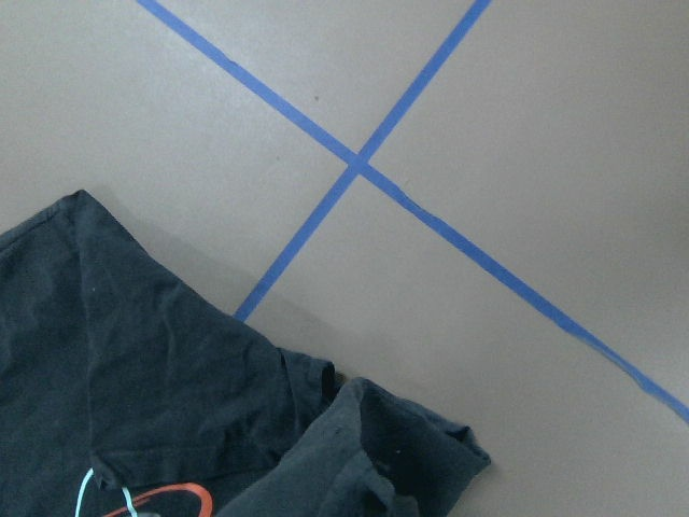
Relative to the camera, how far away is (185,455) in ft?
1.205

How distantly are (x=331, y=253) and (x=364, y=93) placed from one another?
0.126m

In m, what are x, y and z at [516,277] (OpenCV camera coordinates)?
(0.123, 0.015, 0.359)

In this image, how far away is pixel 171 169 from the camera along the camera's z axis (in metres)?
0.391

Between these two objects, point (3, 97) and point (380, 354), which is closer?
point (380, 354)

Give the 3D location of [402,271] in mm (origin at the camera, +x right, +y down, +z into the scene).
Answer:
(41, 11, 367)

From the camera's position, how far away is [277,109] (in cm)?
38.7

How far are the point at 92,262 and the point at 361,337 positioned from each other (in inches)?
8.20

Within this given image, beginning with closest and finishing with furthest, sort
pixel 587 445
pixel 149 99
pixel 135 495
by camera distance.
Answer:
pixel 587 445 < pixel 135 495 < pixel 149 99

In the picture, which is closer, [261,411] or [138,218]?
[261,411]

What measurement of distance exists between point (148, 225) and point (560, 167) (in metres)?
0.314

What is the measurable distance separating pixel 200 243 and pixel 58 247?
0.357 ft

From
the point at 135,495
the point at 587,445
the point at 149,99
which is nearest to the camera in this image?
the point at 587,445

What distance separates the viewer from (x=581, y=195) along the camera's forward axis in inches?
14.15

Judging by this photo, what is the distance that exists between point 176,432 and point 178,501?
5.0cm

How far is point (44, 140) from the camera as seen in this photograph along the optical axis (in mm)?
403

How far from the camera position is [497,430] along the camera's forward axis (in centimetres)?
35.1

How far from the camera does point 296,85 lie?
387mm

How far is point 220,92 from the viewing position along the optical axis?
1.289 ft

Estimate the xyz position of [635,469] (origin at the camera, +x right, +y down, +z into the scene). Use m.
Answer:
(0.199, 0.146, 0.340)

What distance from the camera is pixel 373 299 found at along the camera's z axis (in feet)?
1.205

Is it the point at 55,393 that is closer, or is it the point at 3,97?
the point at 55,393

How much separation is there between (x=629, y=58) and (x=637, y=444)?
0.276 metres
